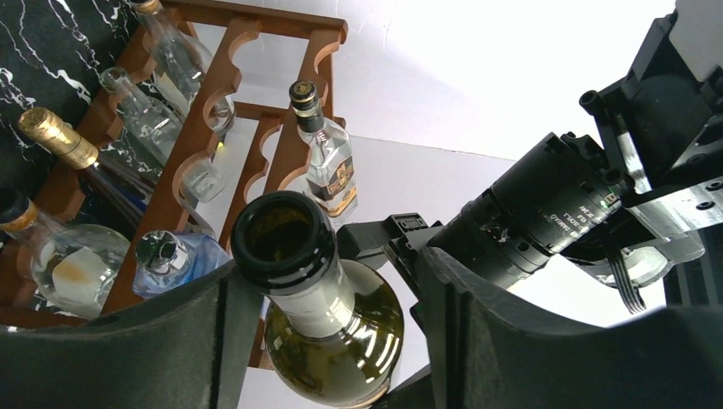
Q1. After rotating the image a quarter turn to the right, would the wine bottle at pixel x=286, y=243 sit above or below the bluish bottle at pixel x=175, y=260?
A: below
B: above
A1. A

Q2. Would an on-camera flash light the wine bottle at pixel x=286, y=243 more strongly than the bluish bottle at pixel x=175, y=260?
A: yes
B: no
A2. A

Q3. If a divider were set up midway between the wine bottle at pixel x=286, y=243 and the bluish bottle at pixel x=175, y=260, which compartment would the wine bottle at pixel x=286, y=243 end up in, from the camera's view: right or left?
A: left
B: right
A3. B

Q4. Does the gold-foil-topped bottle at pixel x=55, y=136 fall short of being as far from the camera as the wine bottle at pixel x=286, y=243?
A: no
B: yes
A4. A

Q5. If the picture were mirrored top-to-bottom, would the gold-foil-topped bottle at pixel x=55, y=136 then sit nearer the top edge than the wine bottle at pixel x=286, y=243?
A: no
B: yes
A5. A

